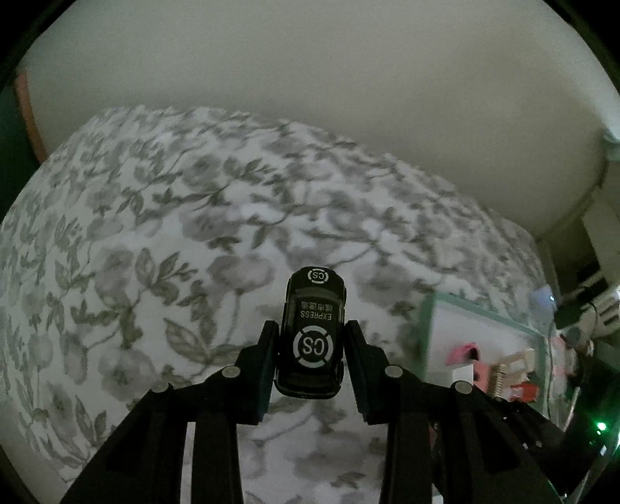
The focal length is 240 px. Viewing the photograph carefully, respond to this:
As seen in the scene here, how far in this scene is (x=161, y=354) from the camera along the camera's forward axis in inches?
7.25

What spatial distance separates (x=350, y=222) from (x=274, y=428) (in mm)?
246

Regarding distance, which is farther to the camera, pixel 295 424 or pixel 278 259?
pixel 278 259

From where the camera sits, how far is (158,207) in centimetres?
25.7

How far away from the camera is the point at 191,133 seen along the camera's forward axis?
0.340 m

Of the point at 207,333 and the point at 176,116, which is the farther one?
the point at 176,116

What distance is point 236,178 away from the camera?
0.302m

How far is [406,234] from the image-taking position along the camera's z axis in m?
0.309

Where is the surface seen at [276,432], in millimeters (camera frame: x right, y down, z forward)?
(-29, 149, 174)

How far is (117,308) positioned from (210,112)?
40.5 cm

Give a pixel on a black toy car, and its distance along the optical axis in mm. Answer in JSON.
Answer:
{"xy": [312, 333], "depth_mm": 105}

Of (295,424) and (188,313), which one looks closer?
(295,424)

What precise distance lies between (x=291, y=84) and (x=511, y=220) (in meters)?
0.626

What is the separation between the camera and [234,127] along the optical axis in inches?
14.28

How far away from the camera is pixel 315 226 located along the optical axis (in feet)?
0.911

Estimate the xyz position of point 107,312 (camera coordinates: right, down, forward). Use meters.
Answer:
(-0.216, 0.049, 0.185)

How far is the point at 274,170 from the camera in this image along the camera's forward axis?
1.057 feet

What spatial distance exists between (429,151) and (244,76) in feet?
1.335
